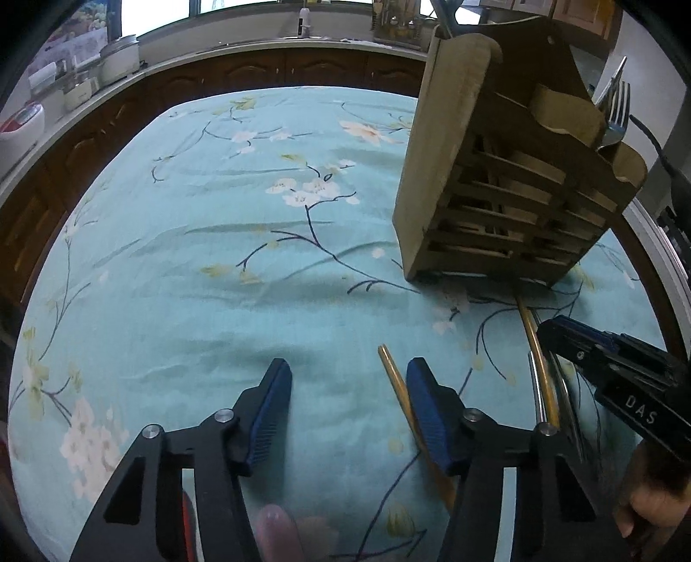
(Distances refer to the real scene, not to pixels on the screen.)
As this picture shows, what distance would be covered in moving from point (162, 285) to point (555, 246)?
0.959 ft

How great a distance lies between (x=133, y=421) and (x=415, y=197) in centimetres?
22.2

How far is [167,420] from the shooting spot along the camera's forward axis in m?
0.113

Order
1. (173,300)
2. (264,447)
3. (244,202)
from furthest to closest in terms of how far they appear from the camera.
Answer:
(244,202)
(173,300)
(264,447)

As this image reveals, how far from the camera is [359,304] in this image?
0.168 m

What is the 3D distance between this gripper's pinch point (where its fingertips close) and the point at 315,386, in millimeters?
22

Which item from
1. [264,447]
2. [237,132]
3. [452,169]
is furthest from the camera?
[237,132]

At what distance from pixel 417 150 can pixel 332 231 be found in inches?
3.37

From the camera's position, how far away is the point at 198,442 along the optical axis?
65 mm

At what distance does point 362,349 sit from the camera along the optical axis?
15.2 centimetres

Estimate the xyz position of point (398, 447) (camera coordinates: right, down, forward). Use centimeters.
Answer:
(2.5, 7.7, 12.0)

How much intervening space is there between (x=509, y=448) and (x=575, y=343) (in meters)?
0.114

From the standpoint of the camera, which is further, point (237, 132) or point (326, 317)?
point (237, 132)

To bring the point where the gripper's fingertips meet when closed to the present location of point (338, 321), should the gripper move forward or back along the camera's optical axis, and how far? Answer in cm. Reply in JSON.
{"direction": "forward", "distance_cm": 2.9}

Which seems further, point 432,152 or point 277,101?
point 277,101

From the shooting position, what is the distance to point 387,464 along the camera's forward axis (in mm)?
115

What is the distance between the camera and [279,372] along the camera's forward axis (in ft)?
0.386

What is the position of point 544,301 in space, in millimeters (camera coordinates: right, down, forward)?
(170, 5, 191)

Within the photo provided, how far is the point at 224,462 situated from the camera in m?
0.060

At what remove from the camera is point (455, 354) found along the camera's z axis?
15.6 cm

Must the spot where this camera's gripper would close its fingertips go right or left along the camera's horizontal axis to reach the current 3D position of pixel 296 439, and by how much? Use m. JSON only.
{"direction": "left", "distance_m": 0.025}

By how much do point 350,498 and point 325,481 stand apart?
0.015 m

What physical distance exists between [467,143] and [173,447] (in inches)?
6.45

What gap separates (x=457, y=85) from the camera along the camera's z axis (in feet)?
0.296

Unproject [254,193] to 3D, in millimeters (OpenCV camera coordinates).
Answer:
(-82, -89, 216)

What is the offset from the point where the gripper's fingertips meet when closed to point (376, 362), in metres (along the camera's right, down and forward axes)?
(0.016, 0.002, 0.018)

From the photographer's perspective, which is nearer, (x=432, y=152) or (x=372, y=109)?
(x=432, y=152)
